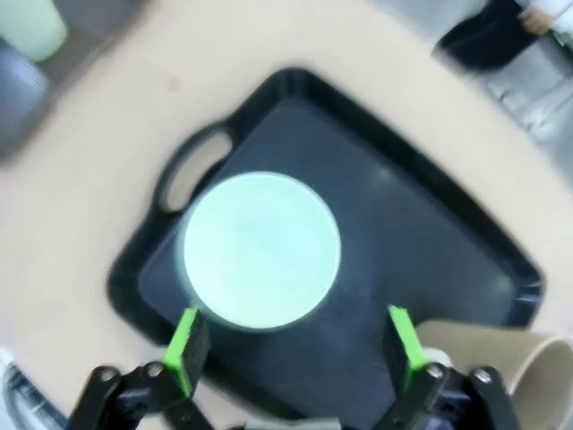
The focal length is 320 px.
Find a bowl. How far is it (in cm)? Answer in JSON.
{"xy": [261, 250], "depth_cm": 23.9}
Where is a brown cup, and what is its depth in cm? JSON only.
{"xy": [503, 348], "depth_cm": 16.1}
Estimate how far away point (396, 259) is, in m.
0.30
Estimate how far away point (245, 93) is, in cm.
30.4
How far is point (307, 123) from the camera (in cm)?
30.5
